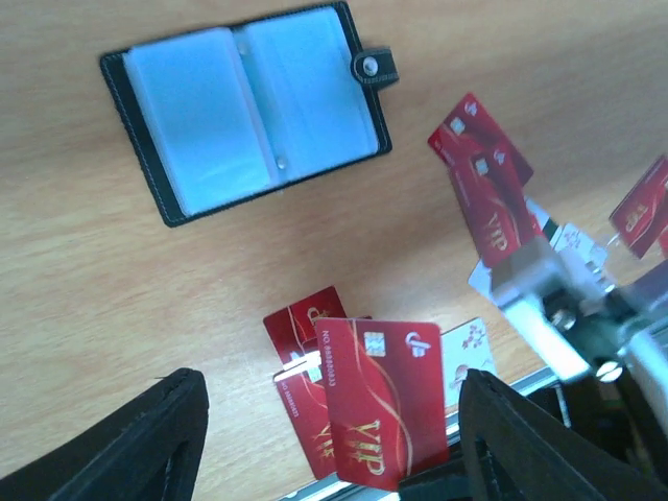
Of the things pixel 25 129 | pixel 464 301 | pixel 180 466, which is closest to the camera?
pixel 180 466

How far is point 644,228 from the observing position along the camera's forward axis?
363 mm

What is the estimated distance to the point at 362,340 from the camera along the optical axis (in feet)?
0.561

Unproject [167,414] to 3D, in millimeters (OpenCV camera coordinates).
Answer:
(-32, 33, 79)

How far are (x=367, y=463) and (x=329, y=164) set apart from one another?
0.566ft

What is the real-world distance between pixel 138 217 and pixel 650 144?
0.421 m

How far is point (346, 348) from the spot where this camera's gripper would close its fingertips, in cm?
8.0

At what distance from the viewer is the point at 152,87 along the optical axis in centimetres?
22.9

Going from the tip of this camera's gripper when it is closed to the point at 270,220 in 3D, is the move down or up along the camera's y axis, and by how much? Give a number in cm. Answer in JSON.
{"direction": "up", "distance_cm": 5.1}

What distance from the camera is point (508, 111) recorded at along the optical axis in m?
0.312

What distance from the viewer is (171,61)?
231 millimetres

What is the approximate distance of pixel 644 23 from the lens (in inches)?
13.57

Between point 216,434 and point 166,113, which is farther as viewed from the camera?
point 216,434

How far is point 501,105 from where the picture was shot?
310mm

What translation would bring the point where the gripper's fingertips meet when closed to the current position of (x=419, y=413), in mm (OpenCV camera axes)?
(36, 35, 73)

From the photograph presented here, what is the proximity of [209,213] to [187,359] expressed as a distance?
3.67 inches

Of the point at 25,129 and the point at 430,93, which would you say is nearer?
the point at 25,129

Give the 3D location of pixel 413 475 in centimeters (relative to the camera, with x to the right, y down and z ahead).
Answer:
(3.6, 9.9, 17.6)

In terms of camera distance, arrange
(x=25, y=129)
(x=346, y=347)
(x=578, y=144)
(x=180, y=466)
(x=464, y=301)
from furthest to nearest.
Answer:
(x=578, y=144) > (x=464, y=301) > (x=25, y=129) > (x=346, y=347) > (x=180, y=466)

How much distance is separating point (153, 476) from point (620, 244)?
0.403 metres

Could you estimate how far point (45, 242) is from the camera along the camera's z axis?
9.01 inches

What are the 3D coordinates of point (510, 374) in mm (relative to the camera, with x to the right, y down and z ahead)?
(147, 104, 332)

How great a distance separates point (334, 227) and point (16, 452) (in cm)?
23.0

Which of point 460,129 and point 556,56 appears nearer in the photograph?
point 460,129

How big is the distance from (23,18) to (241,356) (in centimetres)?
22.7

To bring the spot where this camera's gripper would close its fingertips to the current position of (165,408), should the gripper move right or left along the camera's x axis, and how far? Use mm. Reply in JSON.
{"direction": "left", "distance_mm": 32}

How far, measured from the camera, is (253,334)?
268 millimetres
